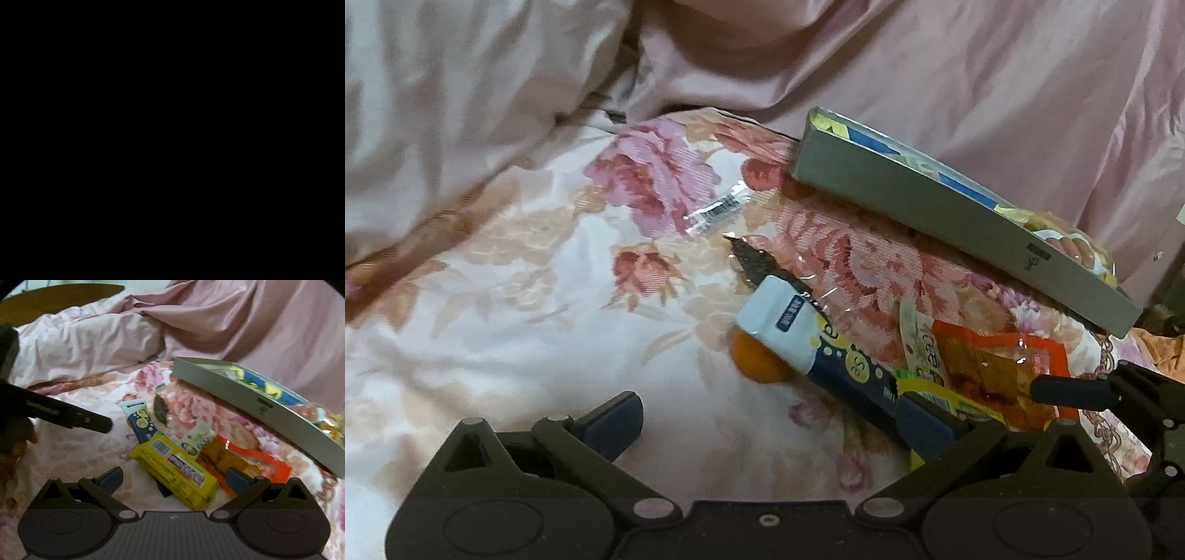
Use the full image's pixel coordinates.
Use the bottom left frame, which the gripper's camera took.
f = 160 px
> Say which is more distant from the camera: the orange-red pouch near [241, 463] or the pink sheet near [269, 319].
the pink sheet
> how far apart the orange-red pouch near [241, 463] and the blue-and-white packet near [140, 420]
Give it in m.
around 0.152 metres
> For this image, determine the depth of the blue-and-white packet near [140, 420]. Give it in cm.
around 22.4 centimetres
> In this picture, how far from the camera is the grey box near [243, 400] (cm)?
around 20.3 centimetres
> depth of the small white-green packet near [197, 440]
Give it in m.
around 0.239 metres
